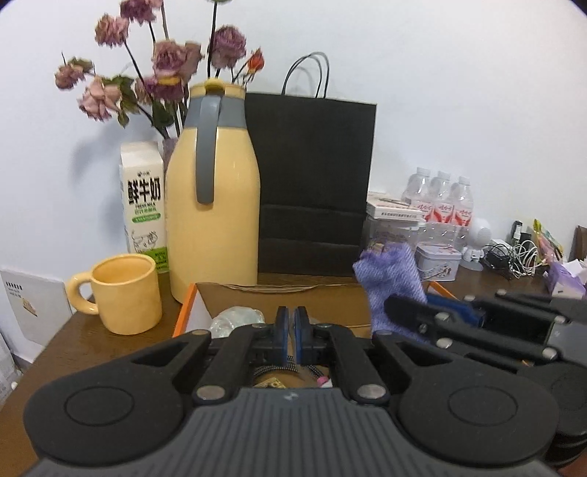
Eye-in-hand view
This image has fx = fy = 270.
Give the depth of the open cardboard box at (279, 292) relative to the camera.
32.4 cm or so.
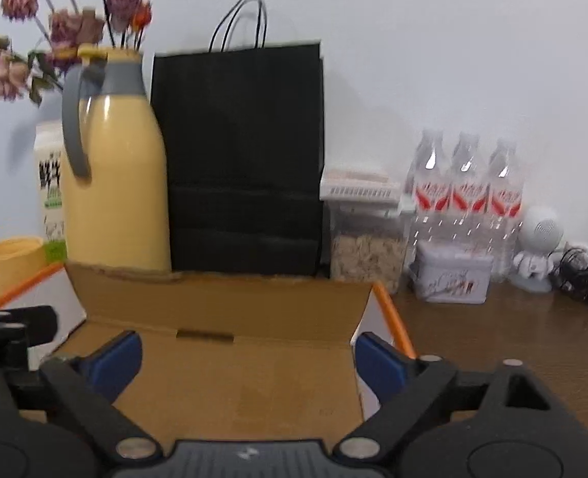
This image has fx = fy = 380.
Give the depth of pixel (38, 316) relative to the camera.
14.2 cm or so.
